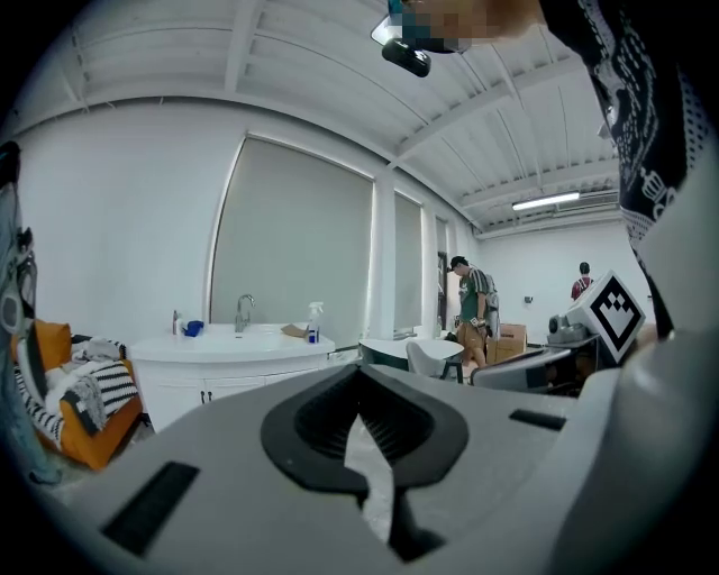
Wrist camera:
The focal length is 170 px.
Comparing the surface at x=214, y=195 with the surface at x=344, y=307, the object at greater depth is the surface at x=344, y=307.
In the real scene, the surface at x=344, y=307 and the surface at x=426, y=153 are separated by 7.5 feet, point to point.
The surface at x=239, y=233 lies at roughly 3.9 feet from the camera.
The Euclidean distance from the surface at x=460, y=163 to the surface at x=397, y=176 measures 3.2 feet.
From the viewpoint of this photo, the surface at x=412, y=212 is 8.1 feet away.
